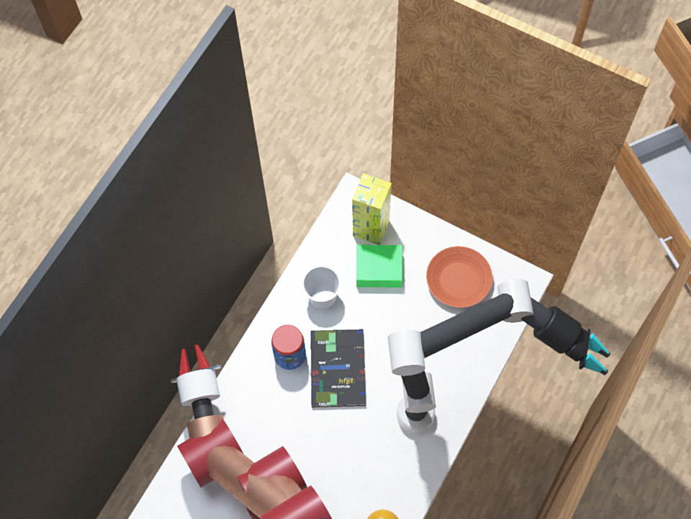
1. Depth of the box near (378, 266) from the viewer? Use centimeters. Leave out the unit.
262
2. The plate near (459, 276) — depth? Use centimeters. Leave out the unit.
265
3. Which one is less deep in the scene, the point at (249, 285) or the point at (332, 361)?
point at (332, 361)
4. Seen from the camera, which is farther off, the book near (337, 367) or the point at (556, 453)?
point at (556, 453)
